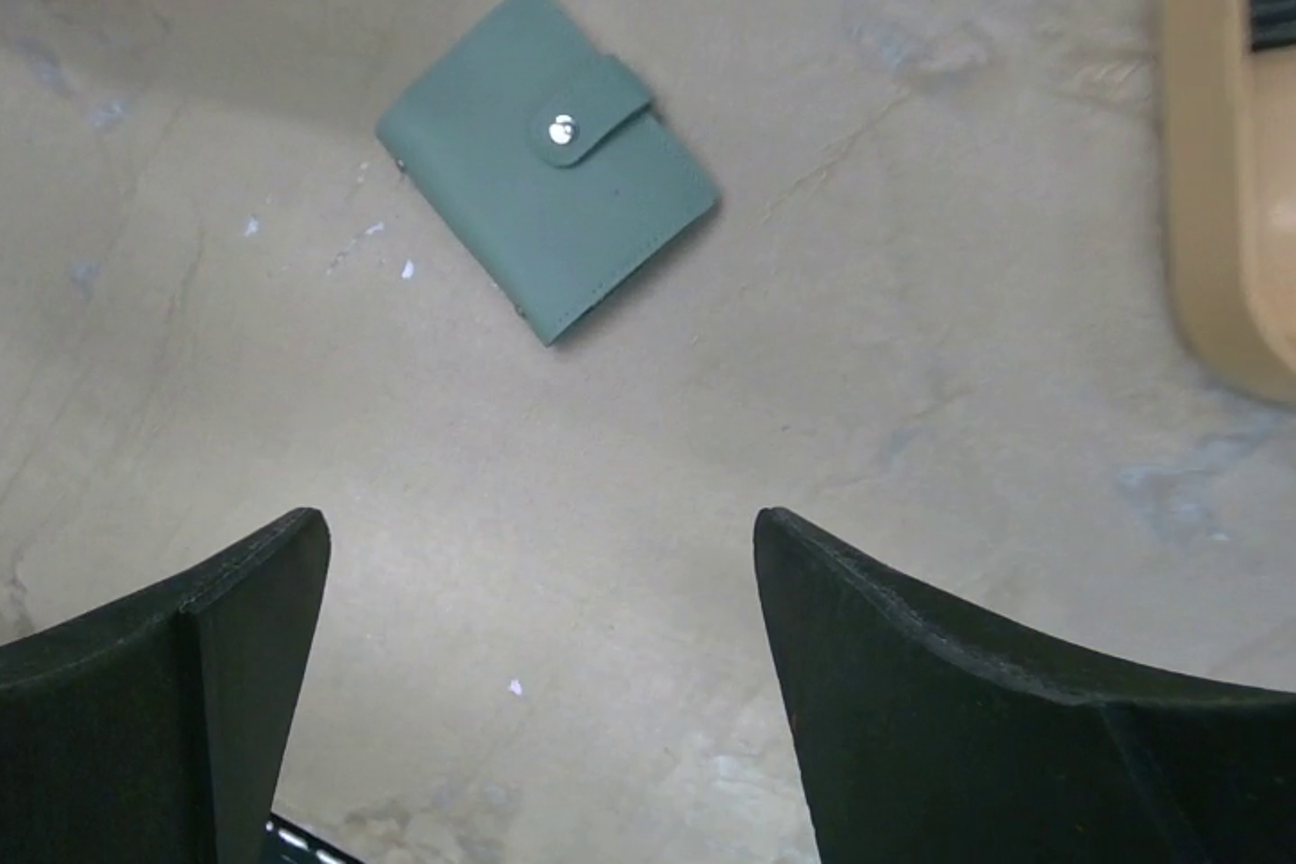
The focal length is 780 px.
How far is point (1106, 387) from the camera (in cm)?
24.8
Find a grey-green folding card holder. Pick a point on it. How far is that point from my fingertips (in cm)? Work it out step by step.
Where the fingertips would meet: at (538, 525), depth: about 15.0 cm
Grey-green folding card holder: at (546, 162), depth: about 27.3 cm
Forward = object depth - fingertip depth = 27.3 - 15.0 = 12.3 cm
Right of the fingertips: about 0.1 cm
Down from the fingertips: about -11.4 cm
Straight-line distance = sqrt(forward^2 + right^2 + down^2) = sqrt(12.3^2 + 0.1^2 + (-11.4)^2) = 16.8 cm
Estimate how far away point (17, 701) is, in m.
0.06
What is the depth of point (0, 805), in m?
0.06
